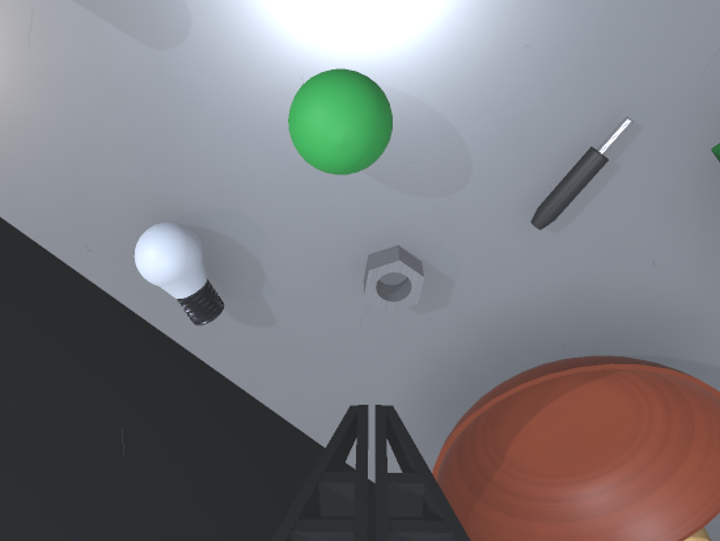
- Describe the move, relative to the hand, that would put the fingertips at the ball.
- 0.011 meters left, 0.008 meters up and 0.128 meters forward.
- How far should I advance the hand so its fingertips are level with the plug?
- Close to 0.161 meters.
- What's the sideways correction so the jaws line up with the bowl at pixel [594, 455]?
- 0.130 meters right, roughly.
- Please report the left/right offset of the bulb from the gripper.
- Roughly 0.082 meters left.
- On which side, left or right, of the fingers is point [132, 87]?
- Left for point [132, 87].
